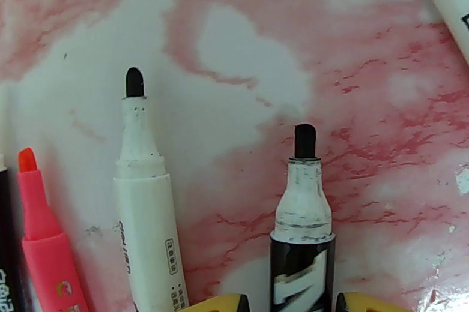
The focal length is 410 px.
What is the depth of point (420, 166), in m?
0.097
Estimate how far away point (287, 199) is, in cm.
8.9
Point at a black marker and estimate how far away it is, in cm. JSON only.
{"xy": [300, 238], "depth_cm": 8.6}
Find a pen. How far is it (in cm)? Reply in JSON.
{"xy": [44, 242], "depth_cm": 9.4}
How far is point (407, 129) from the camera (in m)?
0.097
